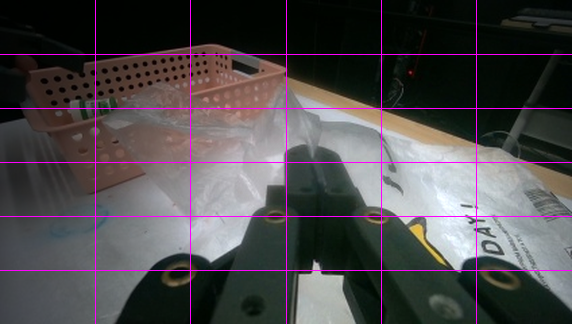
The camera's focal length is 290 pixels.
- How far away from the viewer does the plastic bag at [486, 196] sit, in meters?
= 0.285
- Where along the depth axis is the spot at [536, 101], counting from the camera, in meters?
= 1.291
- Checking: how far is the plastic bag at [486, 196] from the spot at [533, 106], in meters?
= 1.396
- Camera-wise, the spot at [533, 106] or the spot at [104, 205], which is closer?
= spot at [104, 205]
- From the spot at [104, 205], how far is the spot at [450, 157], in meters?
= 0.364
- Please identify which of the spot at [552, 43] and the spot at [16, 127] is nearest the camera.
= spot at [16, 127]
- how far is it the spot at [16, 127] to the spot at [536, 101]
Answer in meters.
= 1.750
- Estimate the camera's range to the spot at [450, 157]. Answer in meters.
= 0.318
